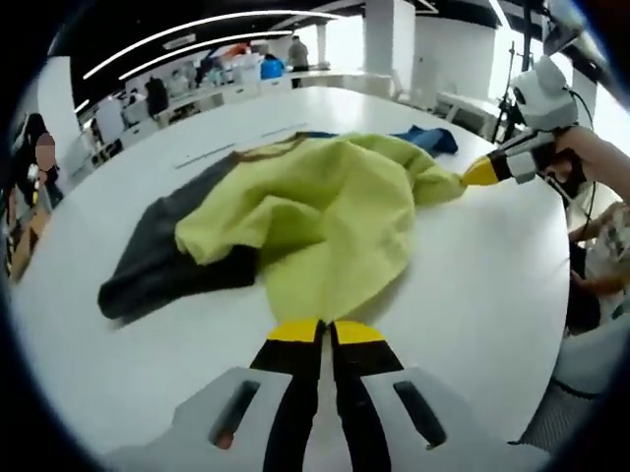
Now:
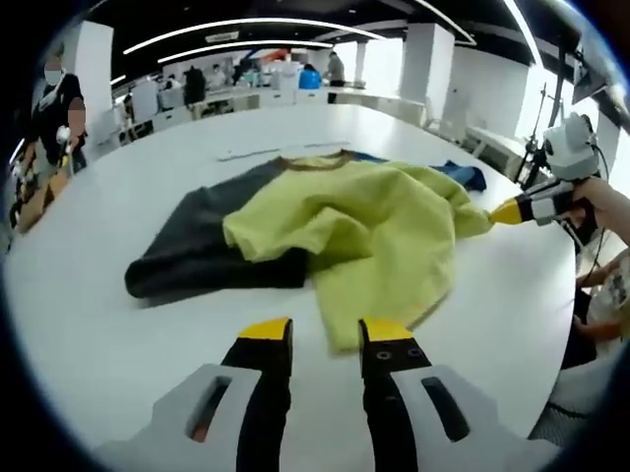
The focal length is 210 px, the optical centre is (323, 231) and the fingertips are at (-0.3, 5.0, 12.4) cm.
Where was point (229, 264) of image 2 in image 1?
[186, 270]
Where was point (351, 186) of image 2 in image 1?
[293, 167]
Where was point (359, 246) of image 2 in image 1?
[307, 231]
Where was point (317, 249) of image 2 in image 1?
[257, 242]
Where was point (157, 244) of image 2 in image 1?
[124, 262]
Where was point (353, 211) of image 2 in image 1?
[297, 195]
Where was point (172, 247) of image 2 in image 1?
[136, 263]
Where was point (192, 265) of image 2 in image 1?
[152, 279]
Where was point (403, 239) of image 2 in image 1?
[354, 215]
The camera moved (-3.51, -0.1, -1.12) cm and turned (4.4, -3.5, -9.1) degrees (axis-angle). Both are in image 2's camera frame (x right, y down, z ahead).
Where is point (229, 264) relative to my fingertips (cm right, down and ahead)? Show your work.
Same point in image 1: (186, 270)
Lens distortion: too large to triangulate
Depth by eye ≈ 16.3 cm
Right of the camera ≈ -7.9 cm
Down from the camera ≈ 2.8 cm
Offset = (right, down, depth) - fingertips = (-7.9, 2.8, 16.3) - (-0.3, 5.0, 12.4) = (-7.6, -2.2, 3.9) cm
If I closed now, would that point be between the fingertips? no
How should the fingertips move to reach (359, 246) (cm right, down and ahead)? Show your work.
Same point in image 1: (307, 231)
Lens distortion: small
Without the rotation = (307, 231) rotated by (-4.4, 3.5, 9.1) degrees = (319, 246)
Parallax in x = 319 - 359 = -40 px
Pixels from centre = 319 - 323 = -4 px
Depth = (focal length * move right - pixels from centre * move ahead) / parallax = (210 * (-3.51) - (-4) * (-1.12)) / (-40) = (-737.1 - 4.48) / (-40) = -741.58 / (-40) = 18.5 cm
Right of the camera = (x - centre x) * depth / focal length = (359 - 323) * 18.5 / 210 = 3.2 cm
Down from the camera = (y - centre y) * depth / focal length = (246 - 231) * 18.5 / 210 = 1.3 cm
Offset = (right, down, depth) - fingertips = (3.2, 1.3, 18.5) - (-0.3, 5.0, 12.4) = (3.5, -3.7, 6.1) cm
If I closed now, would that point be between the fingertips? no
